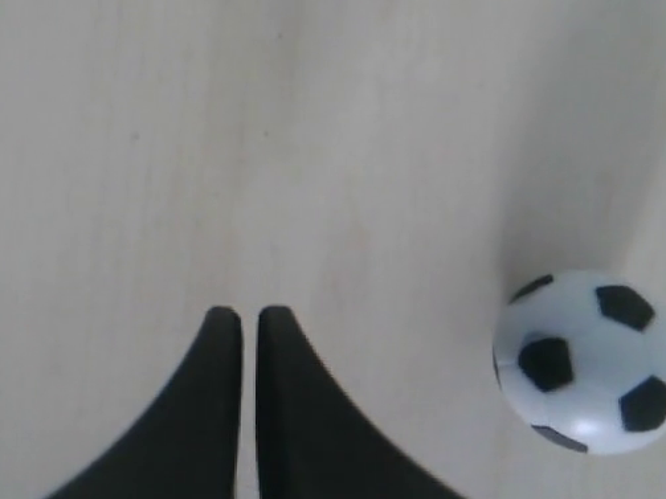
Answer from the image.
* **left-right and up-down from the gripper axis to the soccer ball:** 6 centimeters to the right and 0 centimeters up
* **the soccer ball depth (from camera):** 12 centimeters
